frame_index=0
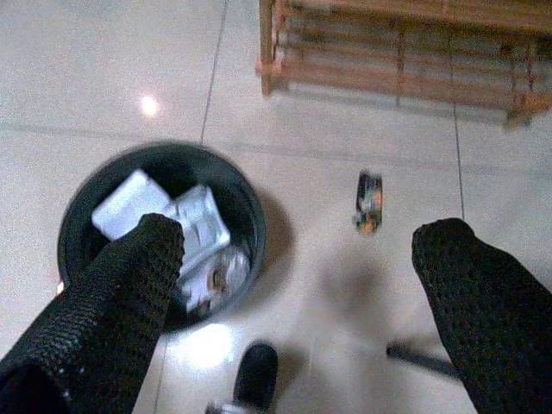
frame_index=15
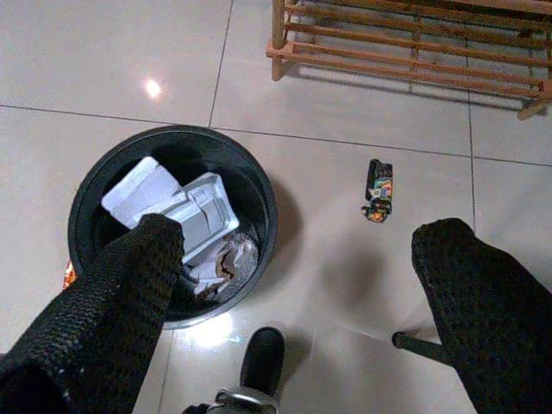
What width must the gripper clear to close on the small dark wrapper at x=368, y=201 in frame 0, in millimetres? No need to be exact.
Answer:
50 millimeters.
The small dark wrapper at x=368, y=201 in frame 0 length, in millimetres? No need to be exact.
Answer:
121 millimeters.
